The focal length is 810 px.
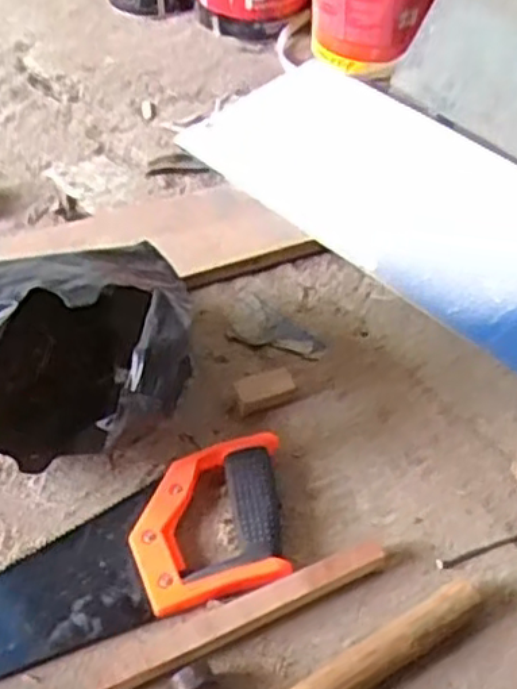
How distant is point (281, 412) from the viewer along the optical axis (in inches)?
26.43

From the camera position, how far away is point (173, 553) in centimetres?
57.4

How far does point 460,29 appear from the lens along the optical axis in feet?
3.092

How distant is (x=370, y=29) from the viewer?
3.141 ft

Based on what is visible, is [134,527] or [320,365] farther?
[320,365]

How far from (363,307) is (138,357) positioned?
28.9 centimetres

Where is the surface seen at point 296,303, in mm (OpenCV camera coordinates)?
(36, -36, 768)

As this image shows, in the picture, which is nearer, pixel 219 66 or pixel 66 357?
pixel 66 357

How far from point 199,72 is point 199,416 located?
0.502 metres

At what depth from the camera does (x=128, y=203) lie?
2.743 ft

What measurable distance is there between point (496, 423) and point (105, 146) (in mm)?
514

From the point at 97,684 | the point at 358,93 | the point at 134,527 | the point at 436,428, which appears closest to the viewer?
the point at 97,684

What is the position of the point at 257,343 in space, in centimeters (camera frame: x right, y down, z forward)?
(-0.1, 0.1, 72.9)

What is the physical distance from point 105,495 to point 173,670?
0.157 m

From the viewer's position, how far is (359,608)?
55.9 centimetres

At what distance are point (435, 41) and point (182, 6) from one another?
0.325m

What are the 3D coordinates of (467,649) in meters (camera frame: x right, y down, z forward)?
(0.146, 0.212, 0.538)

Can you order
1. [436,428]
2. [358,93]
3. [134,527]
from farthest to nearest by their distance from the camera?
[358,93] > [436,428] > [134,527]

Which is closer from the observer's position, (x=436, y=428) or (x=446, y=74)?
(x=436, y=428)

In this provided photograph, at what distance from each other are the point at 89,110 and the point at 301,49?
292mm

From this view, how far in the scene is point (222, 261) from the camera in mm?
787

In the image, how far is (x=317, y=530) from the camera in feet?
1.982

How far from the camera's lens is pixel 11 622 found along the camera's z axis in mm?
550
